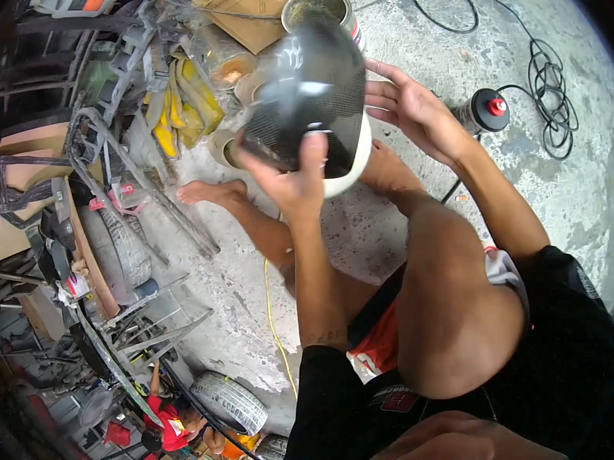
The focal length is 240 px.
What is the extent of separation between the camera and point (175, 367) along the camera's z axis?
5.035 feet

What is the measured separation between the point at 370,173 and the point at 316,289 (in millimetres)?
285

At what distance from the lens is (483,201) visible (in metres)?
0.251

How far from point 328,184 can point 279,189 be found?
223mm

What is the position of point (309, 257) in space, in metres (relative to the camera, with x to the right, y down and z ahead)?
(0.003, 0.038, 0.325)

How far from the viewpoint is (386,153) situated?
485 millimetres

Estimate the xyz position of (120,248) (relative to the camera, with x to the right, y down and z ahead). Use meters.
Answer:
(-0.995, 0.103, 0.969)

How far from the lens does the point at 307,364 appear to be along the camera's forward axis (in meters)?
0.331

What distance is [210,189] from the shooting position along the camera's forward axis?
0.678 metres

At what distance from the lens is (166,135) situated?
78.4 centimetres

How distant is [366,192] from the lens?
0.661m

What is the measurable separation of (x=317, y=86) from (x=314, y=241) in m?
0.195

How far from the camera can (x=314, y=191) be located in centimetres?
26.5

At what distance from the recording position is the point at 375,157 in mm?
489

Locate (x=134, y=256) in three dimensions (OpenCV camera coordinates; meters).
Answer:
(-0.947, 0.154, 1.047)
